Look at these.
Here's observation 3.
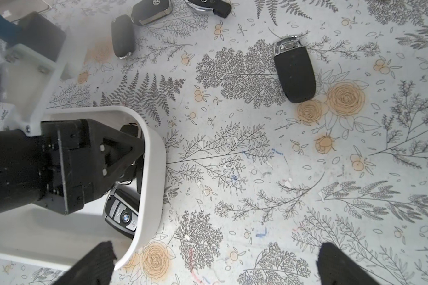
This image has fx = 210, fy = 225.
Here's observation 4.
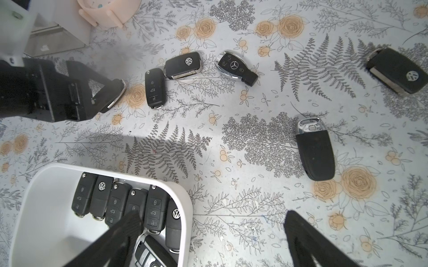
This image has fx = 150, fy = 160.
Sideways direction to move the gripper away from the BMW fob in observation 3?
right
